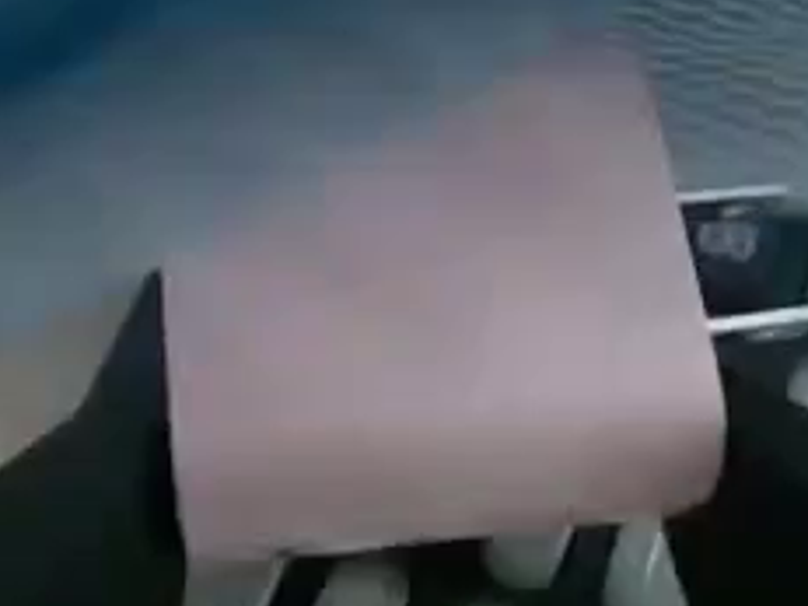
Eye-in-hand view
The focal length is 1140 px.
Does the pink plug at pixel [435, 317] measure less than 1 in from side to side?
No
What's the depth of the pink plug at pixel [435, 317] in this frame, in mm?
Looks like 98 mm.
